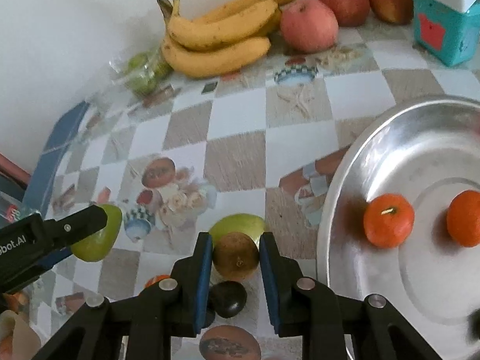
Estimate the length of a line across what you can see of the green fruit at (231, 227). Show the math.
Physical size: about 3.8 cm
Opposite edges: (211, 227), (265, 228)
Size in the image = sqrt((265 - 211)^2 + (228 - 227)^2) = 54 px
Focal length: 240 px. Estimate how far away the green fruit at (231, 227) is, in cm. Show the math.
Depth = focal length * physical size / size in the image = 240 * 3.8 / 54 = 16.9 cm
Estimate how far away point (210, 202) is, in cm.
21.8
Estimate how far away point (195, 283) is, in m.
0.079
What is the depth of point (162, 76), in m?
0.364
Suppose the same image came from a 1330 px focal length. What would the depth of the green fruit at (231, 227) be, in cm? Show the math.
Depth = focal length * physical size / size in the image = 1330 * 3.8 / 54 = 93.6 cm
